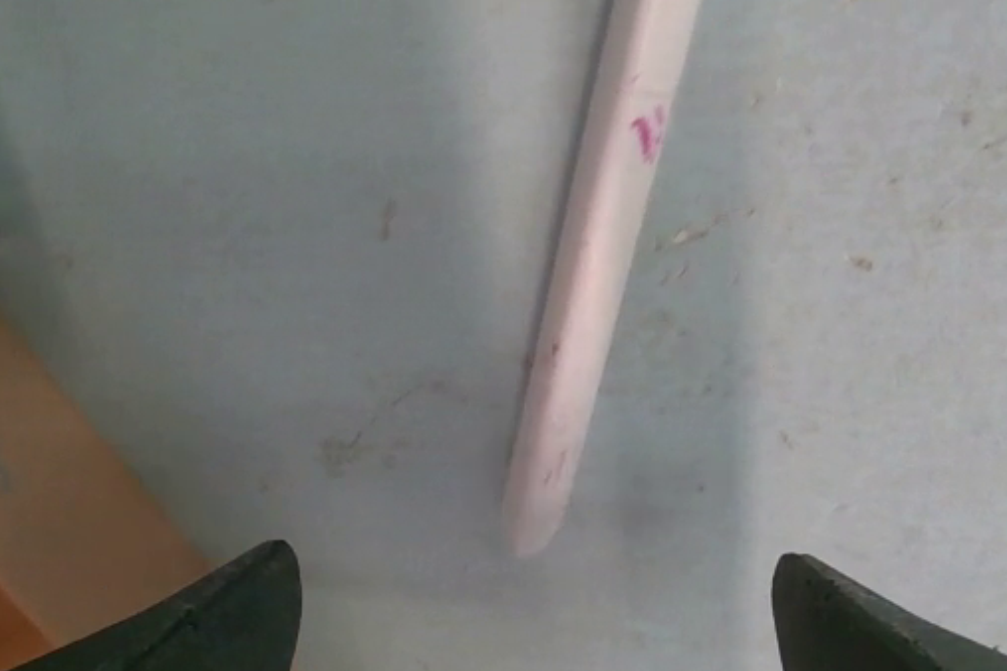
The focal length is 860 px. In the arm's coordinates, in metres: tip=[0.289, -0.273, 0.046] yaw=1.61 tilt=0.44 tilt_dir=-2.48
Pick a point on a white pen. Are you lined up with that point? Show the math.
White pen: pixel (592, 284)
Going straight down, the gripper lands at: (571, 480)
Gap right in the picture ≈ 0.004 m
Gap up in the picture ≈ 0.042 m
Picture right, in the arm's axes = (cos(yaw), sin(yaw)) = (cos(1.61), sin(1.61)) = (-0.039, 0.999)
Picture up, in the arm's axes = (-sin(yaw), cos(yaw)) = (-0.999, -0.039)
Move = gap right × picture right + gap up × picture up = 0.004 × (-0.039, 0.999) + 0.042 × (-0.999, -0.039) = (-0.042, 0.002) m
Goal = tip + move = (0.289, -0.273) + (-0.042, 0.002) = (0.247, -0.271) m
Distance to move = √((-0.042)² + 0.002²) = 0.042 m
Lined up (within 0.02 m)? 0.042 ≥ 0.02, so no
